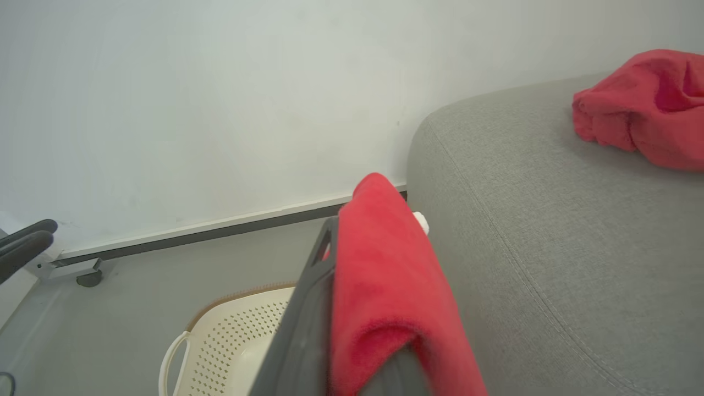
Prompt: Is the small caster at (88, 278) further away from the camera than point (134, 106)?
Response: Yes.

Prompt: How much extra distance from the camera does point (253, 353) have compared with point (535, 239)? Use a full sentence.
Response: From the camera, point (253, 353) is more distant than point (535, 239) by 27.2 cm.

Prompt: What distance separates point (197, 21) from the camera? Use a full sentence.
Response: From the viewpoint of this photo, point (197, 21) is 48.0 cm away.

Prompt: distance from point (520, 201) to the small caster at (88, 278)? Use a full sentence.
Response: Going straight from point (520, 201) to the small caster at (88, 278) covers 106.5 cm.

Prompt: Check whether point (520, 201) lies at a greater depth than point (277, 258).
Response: No.

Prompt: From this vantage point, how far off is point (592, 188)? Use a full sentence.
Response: From where the picture was taken, point (592, 188) is about 26.7 cm away.

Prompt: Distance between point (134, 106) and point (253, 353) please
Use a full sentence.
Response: The segment joining point (134, 106) and point (253, 353) has a length of 57.4 cm.

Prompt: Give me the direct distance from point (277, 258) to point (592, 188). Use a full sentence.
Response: Point (277, 258) and point (592, 188) sit about 65.1 cm from each other.

